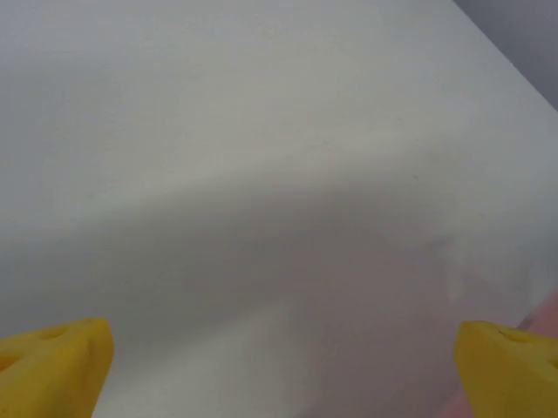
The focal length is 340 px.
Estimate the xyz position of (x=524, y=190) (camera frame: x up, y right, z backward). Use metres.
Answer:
(0.021, 0.281, -0.383)

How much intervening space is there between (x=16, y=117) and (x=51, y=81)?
38mm

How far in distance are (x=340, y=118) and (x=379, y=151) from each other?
49 mm

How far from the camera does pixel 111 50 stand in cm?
26.7

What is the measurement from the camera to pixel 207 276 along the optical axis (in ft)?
0.69

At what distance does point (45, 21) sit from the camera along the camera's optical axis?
25.8 cm

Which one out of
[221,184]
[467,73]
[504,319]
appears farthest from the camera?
[467,73]

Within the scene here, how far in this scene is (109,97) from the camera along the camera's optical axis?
24.6 centimetres

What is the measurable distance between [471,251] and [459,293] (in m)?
0.05

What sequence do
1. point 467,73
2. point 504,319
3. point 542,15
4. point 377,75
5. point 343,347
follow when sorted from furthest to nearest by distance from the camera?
point 542,15 → point 467,73 → point 377,75 → point 504,319 → point 343,347

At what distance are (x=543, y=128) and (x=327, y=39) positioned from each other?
33.8cm

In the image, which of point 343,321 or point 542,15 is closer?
point 343,321

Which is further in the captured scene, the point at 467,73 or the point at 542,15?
the point at 542,15

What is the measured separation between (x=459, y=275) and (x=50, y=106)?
0.34m

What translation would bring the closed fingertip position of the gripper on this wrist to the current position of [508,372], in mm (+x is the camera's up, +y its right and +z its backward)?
(0, 47, 21)

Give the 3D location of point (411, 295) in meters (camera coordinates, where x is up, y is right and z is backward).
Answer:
(-0.066, 0.103, -0.260)

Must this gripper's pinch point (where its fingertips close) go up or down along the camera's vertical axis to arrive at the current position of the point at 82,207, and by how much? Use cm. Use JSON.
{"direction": "up", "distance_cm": 3.5}

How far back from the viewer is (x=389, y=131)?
345mm

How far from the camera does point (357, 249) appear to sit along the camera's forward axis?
0.860 ft

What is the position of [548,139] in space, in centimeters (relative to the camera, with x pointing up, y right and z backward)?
(9.5, 37.3, -46.3)

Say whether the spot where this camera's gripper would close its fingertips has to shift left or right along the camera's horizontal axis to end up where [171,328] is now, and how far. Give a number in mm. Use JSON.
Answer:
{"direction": "left", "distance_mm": 61}

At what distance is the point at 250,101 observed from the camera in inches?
11.62

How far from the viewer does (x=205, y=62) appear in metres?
0.30

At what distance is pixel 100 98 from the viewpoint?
0.24 metres

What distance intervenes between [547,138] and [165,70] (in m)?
0.50

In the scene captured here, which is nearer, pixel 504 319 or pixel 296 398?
pixel 296 398

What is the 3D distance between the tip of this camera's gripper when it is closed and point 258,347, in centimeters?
12.0
